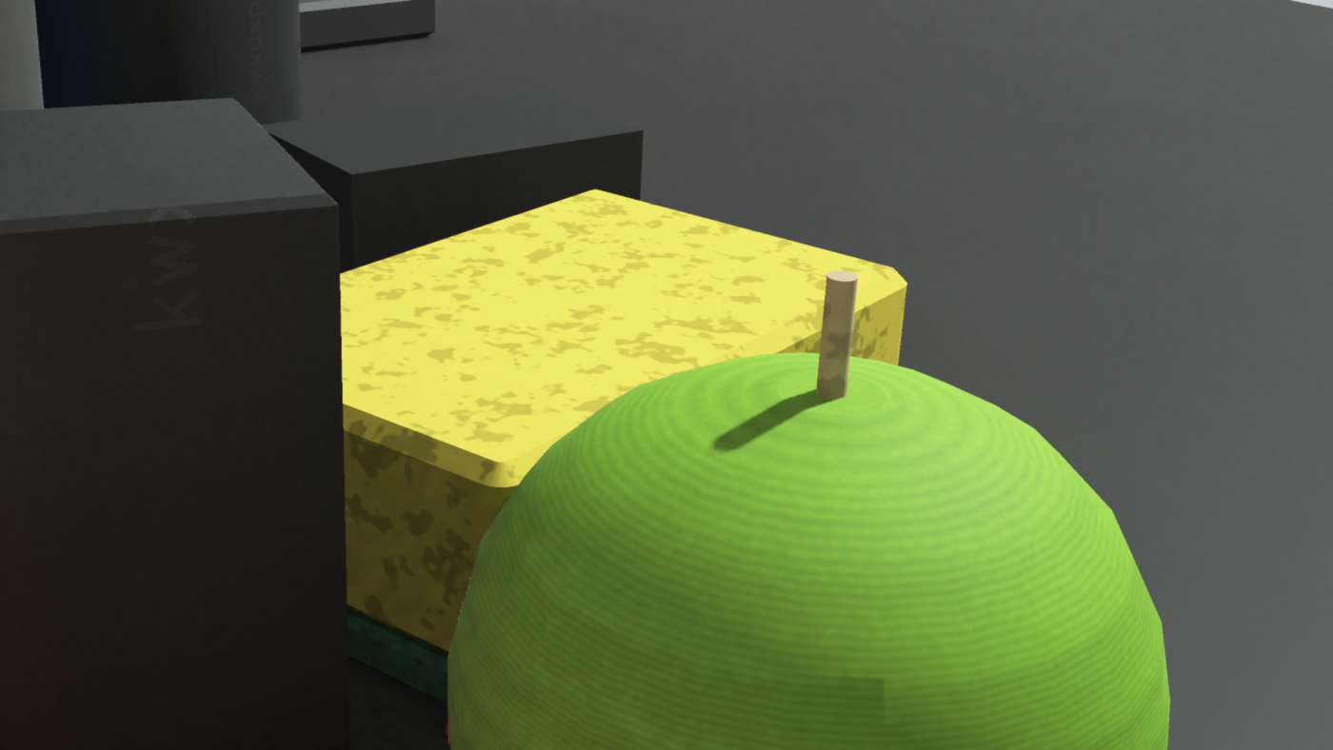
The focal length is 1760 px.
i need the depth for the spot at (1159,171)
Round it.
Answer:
approx. 43 centimetres
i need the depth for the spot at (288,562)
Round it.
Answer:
approx. 15 centimetres
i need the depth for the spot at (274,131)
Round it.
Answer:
approx. 30 centimetres
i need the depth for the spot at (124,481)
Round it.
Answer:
approx. 14 centimetres
